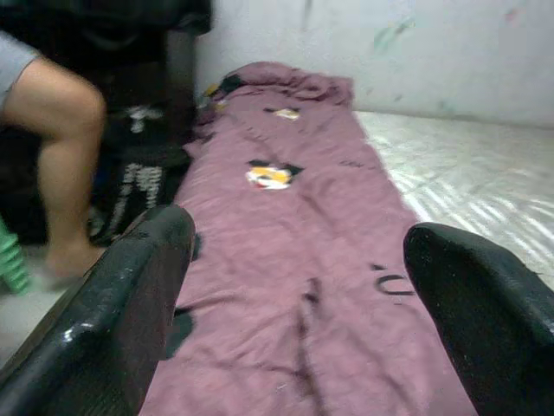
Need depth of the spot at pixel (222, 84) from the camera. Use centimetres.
127.7 centimetres
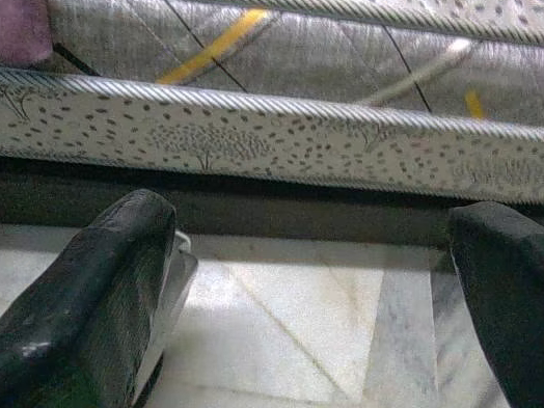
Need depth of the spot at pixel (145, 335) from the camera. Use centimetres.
8.3 centimetres
